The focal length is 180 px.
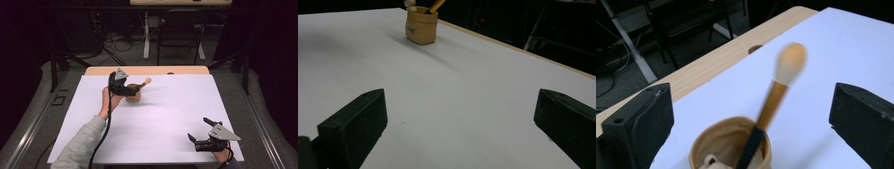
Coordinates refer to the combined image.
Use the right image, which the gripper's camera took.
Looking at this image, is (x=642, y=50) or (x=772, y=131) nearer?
(x=772, y=131)

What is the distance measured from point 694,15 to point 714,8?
124mm

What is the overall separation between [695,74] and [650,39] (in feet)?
5.12

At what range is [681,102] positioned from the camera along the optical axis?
30.4 centimetres

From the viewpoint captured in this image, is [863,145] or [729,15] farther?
[729,15]

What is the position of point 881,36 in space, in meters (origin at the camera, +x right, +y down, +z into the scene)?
(0.286, -0.099, 0.393)

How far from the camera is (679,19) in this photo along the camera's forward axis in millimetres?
991

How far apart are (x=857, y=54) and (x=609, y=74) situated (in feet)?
5.38

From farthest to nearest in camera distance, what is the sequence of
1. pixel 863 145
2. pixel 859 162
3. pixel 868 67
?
pixel 868 67
pixel 859 162
pixel 863 145

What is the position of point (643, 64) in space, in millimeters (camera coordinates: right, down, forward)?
(-786, -153, 1391)

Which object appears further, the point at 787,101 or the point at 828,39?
the point at 828,39

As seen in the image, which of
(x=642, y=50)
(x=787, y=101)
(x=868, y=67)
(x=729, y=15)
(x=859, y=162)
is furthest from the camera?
(x=729, y=15)

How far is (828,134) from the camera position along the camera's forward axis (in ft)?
0.81

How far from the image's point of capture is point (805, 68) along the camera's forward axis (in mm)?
343

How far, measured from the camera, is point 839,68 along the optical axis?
1.100ft

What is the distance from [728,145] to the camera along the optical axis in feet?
0.68

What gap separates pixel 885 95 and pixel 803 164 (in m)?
0.18

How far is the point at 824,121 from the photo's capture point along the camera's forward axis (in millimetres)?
262

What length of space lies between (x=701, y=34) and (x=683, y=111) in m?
1.49

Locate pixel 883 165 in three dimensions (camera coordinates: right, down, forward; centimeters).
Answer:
(5.1, 3.0, 6.7)

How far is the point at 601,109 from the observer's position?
114.9cm

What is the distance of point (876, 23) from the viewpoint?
43.2 cm

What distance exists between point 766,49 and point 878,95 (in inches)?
8.29
